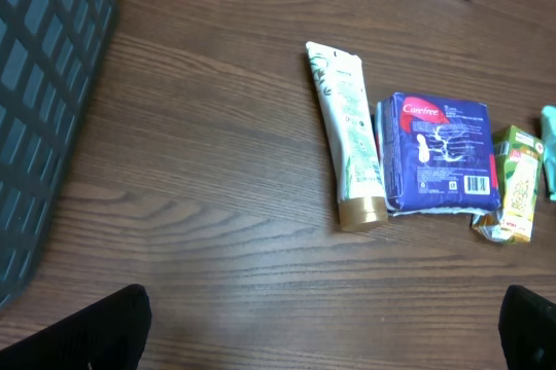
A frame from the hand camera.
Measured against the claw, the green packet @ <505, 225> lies right.
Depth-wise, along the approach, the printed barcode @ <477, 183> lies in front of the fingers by 245 mm.
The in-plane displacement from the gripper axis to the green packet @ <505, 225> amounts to 206 mm right and 131 mm down.
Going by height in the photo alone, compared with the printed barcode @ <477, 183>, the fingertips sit lower.
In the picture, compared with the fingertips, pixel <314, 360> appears lower.
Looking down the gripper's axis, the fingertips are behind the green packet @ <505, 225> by 243 mm.
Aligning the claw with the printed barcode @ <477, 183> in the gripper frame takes 166 mm right and 80 mm down.
